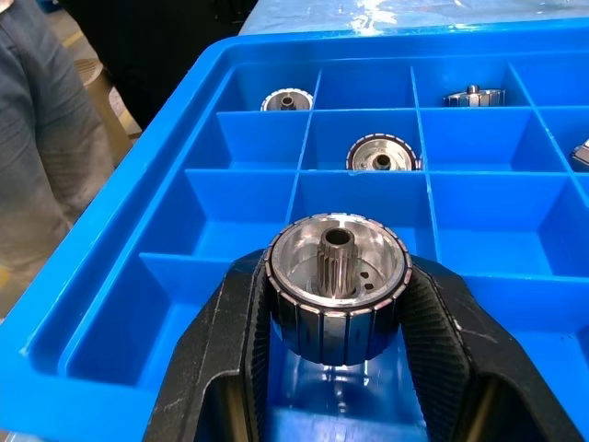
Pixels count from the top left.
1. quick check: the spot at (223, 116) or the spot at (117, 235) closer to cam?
The spot at (117, 235)
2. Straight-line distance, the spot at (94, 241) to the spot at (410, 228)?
12.6 cm
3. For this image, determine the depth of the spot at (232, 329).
6.5 cm
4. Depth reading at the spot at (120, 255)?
12.4 cm
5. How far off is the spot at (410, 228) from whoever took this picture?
16.1 cm
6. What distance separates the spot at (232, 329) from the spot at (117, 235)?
7.8 cm
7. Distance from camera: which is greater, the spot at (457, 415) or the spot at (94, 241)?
The spot at (94, 241)
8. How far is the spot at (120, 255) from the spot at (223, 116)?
9.6 cm
